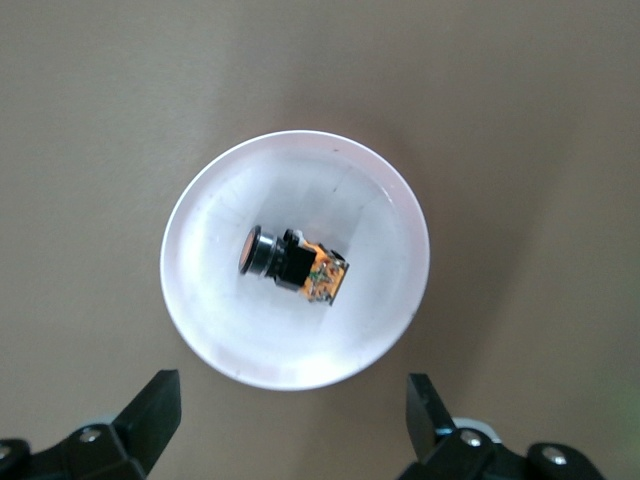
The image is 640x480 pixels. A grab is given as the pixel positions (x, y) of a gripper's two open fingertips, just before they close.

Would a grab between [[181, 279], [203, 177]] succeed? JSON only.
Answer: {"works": false, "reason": "too_narrow"}

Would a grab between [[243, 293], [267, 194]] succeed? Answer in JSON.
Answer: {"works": true}

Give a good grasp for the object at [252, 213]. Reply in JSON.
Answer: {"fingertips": [[296, 305], [303, 211]]}

